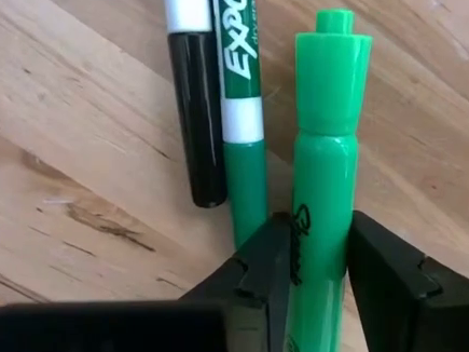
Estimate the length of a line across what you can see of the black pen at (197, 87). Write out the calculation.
Real size ≈ 1.0 cm
Edge pixels: (176, 90), (218, 86)
Apparent size = √((218 - 176)² + (90 - 86)²) = 42 px
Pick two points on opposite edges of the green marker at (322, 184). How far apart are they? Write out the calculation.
Real size ≈ 1.5 cm
Edge pixels: (294, 183), (354, 186)
Apparent size = √((354 - 294)² + (186 - 183)²) = 60 px
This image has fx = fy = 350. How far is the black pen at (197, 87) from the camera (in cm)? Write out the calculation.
Distance from the camera = focal length · real size / apparent size = 350 · 1.0 / 42 = 8.3 cm
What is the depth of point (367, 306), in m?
0.084
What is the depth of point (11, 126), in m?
0.101
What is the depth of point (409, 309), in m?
0.062
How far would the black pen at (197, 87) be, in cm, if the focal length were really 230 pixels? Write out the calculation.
Distance from the camera = focal length · real size / apparent size = 230 · 1.0 / 42 = 5.5 cm
